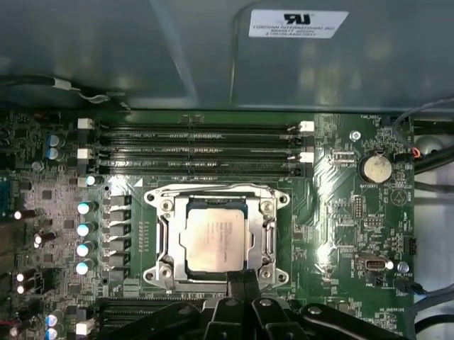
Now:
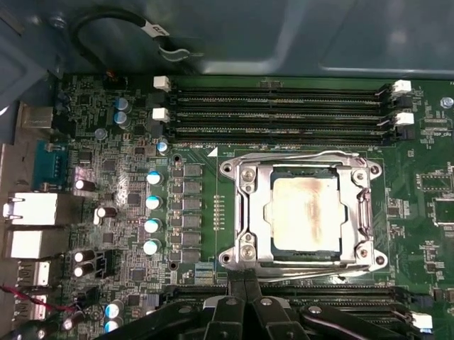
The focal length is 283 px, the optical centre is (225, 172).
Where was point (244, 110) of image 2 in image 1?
[166, 145]
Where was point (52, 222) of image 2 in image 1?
out of view
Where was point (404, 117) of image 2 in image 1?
[305, 156]
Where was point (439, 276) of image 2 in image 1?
[333, 291]
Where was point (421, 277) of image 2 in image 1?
[317, 291]
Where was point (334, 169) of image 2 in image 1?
[244, 200]
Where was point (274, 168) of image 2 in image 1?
[190, 199]
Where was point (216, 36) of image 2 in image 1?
[127, 87]
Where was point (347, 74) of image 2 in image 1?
[262, 109]
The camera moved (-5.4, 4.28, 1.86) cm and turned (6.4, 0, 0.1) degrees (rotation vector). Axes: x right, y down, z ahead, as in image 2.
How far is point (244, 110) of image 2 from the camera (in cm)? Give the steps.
Match in image 1: (166, 145)
Lens distortion: small
With the camera's turn undone = (166, 145) rotated by (-6.4, 0, -0.1) degrees = (166, 177)
Parallax in x = 166 - 244 = -78 px
Pixels from centre = 166 - 225 = -59 px
Depth = (focal length * move right - pixels from centre * move ahead) / parallax = (283 * (-5.4) - (-59) * 1.86) / (-78) = (-1528.2 - (-109.74)) / (-78) = -1418.46 / (-78) = 18.2 cm
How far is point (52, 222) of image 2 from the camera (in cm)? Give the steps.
Match in image 1: out of view, so can't triangulate
Depth by eye ≈ 14.5 cm
